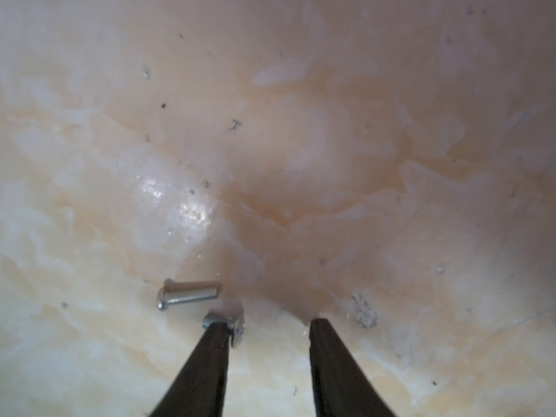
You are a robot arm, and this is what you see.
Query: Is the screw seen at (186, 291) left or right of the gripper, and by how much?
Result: Something like 3.1 cm left.
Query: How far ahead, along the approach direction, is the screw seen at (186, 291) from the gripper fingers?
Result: Around 1.0 cm forward.
